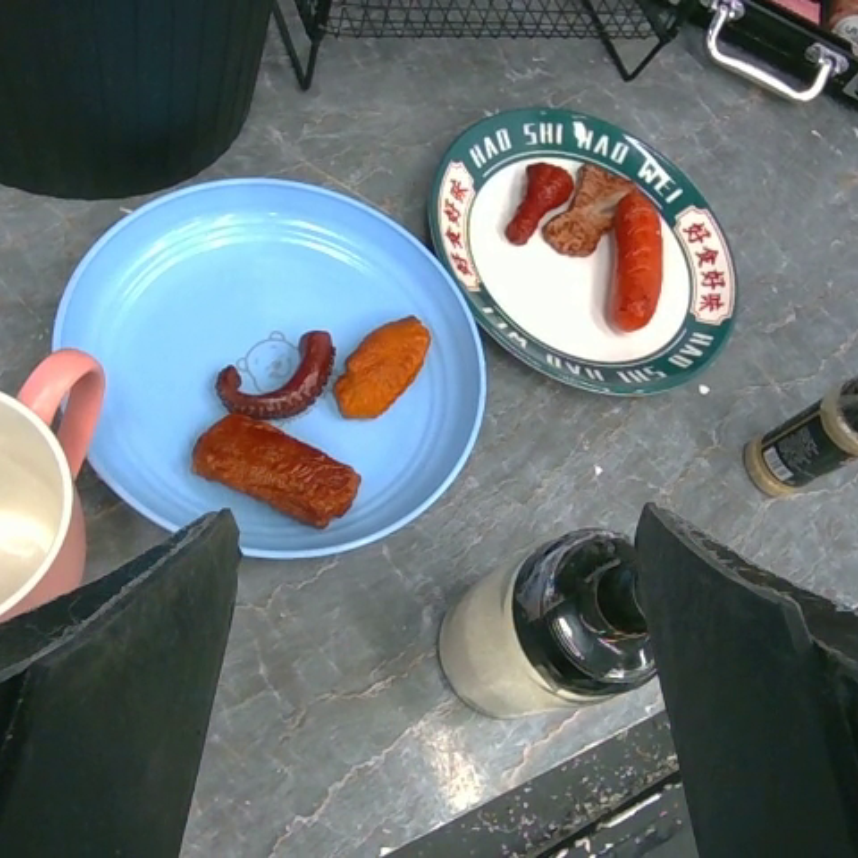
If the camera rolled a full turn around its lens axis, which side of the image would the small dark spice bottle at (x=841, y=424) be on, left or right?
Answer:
right
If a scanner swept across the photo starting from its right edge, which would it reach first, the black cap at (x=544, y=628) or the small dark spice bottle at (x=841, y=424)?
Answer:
the small dark spice bottle
